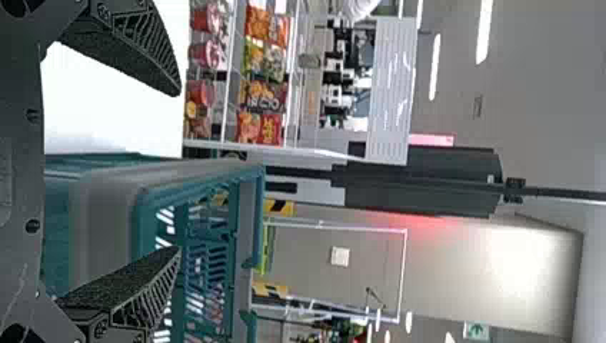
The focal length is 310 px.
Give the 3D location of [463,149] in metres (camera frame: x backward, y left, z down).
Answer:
(-1.514, -0.789, -0.103)

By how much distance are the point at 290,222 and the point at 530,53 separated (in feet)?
8.913

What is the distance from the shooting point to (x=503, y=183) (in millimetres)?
1365

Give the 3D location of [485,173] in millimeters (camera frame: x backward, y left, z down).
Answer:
(-1404, -831, 15)

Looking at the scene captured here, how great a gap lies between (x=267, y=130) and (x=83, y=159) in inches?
44.25

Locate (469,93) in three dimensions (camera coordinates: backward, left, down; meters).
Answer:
(-4.212, -2.278, -1.051)

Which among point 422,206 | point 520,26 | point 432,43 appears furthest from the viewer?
point 432,43

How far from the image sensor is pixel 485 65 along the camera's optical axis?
382.2 centimetres

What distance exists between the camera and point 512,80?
10.301 feet

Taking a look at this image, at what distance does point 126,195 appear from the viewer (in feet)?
0.733

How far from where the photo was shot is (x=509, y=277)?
205.1 centimetres

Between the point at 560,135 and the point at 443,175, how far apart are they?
5.290ft

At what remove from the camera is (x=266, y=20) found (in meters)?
1.475

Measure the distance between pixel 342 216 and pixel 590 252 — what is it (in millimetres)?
1558

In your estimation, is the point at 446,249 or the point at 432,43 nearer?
the point at 446,249

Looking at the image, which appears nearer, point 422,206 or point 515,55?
point 422,206

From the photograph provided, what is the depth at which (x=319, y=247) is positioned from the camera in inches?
89.31

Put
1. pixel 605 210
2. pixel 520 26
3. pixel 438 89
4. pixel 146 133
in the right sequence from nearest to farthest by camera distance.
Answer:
1. pixel 146 133
2. pixel 605 210
3. pixel 520 26
4. pixel 438 89

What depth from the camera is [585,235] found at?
1972mm

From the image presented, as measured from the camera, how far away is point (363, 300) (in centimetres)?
222.0

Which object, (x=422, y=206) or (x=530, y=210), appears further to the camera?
(x=530, y=210)

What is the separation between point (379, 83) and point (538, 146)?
1.968 meters

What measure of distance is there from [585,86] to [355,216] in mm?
1841
